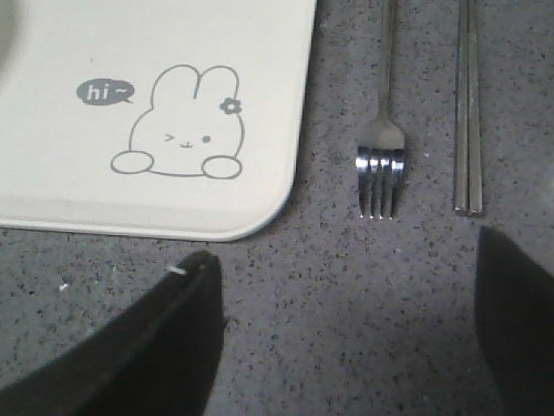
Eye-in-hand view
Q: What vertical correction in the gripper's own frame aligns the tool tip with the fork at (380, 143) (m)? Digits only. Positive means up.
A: -0.032
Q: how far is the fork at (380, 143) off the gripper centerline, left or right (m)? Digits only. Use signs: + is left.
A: -0.016
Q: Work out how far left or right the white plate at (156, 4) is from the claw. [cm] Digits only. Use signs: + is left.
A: +11.8
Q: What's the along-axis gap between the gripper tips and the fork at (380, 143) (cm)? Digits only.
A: 16.7
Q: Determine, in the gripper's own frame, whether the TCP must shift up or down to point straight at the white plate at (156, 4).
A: up
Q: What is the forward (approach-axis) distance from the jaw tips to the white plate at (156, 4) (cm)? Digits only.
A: 24.5
